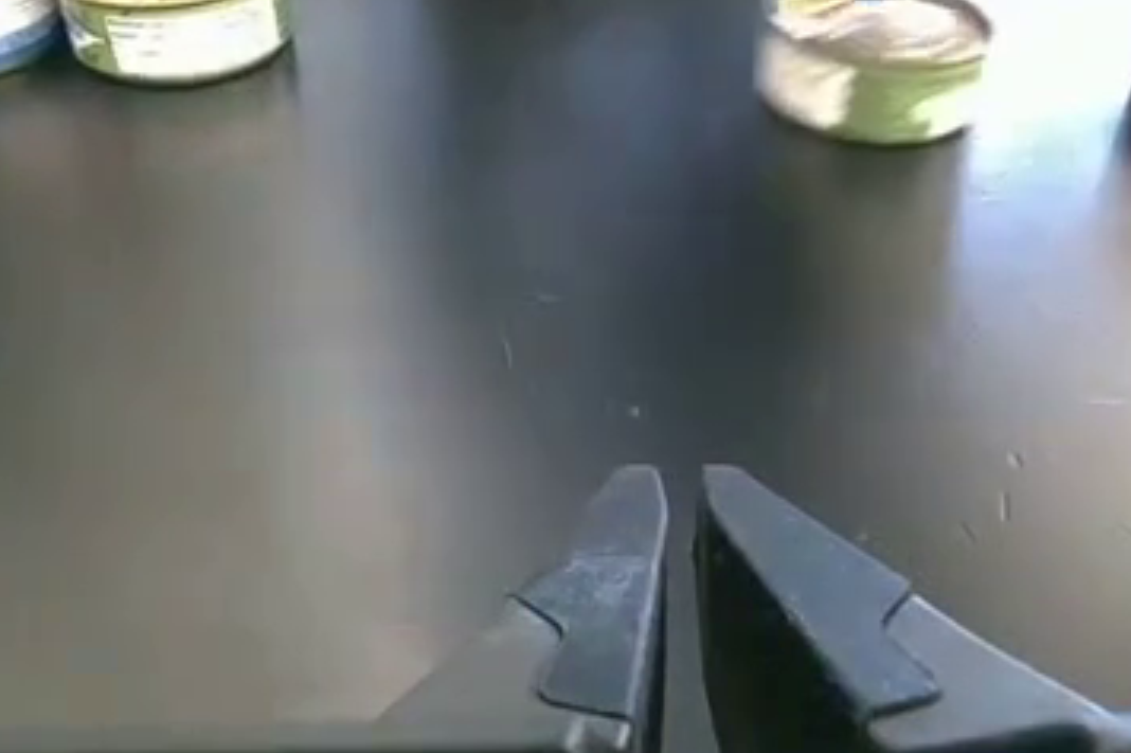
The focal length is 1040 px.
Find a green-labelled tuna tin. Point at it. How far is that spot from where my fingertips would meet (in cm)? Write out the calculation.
Where the fingertips would meet: pixel (691, 509), depth ≈ 10.9 cm
Green-labelled tuna tin: pixel (868, 61), depth ≈ 36.5 cm
Ahead = object depth − fingertip depth = 36.5 − 10.9 = 25.6 cm
Right of the fingertips ≈ 8.8 cm
Down from the fingertips ≈ -11.5 cm
Total distance = √(ahead² + right² + down²) = √(25.6² + 8.8² + (-11.5)²) = 29.4 cm
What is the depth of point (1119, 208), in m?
0.36
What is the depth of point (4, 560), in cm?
22.7
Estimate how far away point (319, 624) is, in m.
0.22
